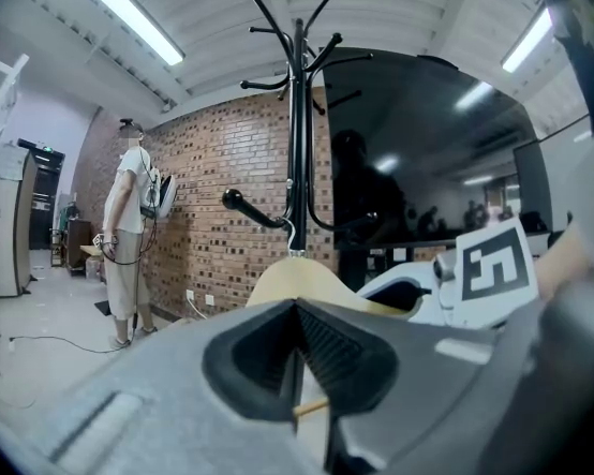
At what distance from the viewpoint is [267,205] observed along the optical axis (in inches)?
45.13

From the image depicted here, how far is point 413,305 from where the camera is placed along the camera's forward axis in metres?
0.162

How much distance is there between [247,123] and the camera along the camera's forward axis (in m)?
1.159

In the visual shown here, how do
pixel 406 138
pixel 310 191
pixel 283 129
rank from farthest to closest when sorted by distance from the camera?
pixel 283 129 > pixel 406 138 > pixel 310 191

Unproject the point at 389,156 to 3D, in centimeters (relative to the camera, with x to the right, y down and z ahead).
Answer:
(22.8, -19.2, 33.4)

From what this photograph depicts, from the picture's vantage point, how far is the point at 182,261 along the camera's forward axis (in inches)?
47.89

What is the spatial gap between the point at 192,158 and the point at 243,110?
2.153 ft

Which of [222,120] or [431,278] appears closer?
[431,278]

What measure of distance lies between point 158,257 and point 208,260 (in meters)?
0.629

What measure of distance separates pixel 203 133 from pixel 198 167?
37.2 centimetres

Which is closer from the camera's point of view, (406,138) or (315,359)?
(315,359)

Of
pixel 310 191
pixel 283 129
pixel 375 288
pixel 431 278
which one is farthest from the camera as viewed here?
pixel 283 129

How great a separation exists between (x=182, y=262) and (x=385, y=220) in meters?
1.501

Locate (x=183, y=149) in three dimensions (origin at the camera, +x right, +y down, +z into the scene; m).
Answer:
(-1.116, -0.857, 1.235)

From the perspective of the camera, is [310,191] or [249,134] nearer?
[310,191]

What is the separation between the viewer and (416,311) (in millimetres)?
137

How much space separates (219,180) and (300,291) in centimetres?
132.4

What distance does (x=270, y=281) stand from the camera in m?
0.162

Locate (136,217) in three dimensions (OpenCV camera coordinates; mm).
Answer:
(-1052, -110, 773)

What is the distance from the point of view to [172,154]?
125.3cm

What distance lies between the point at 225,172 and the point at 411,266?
136.7 cm

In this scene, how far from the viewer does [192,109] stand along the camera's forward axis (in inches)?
48.24

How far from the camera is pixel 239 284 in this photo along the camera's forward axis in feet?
3.778
